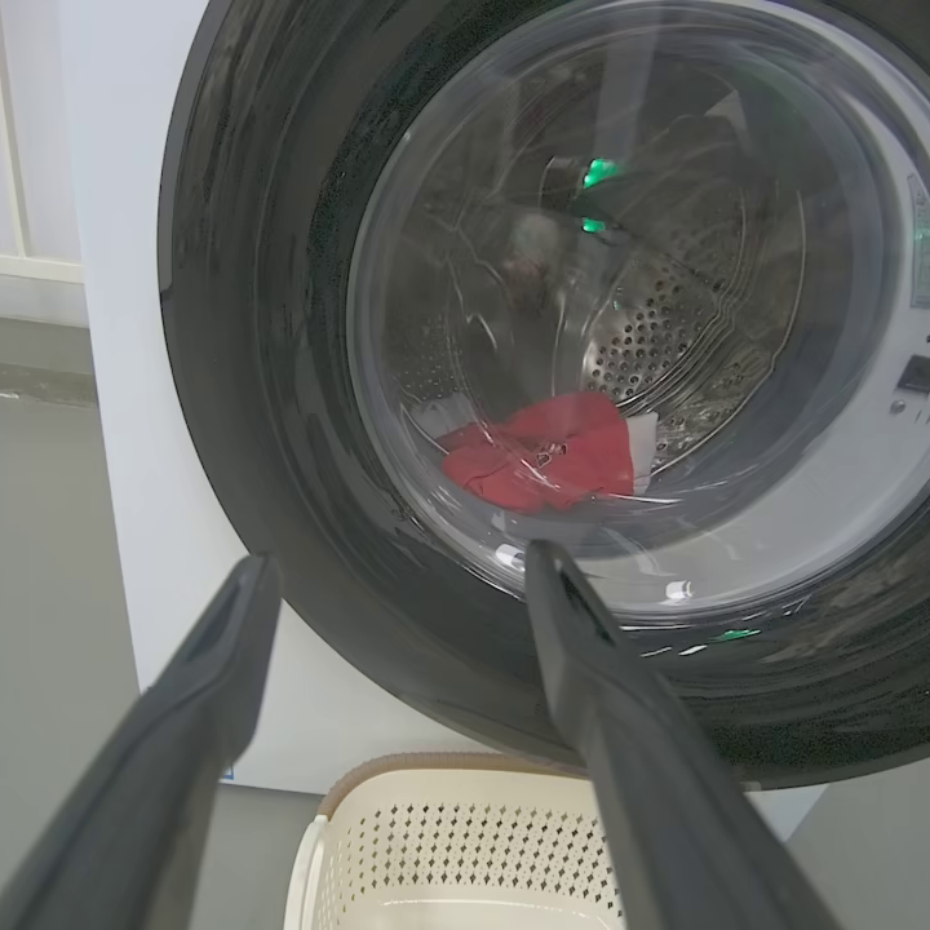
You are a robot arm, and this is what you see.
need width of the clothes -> ~6.7cm.
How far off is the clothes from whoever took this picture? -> ~42.5cm.
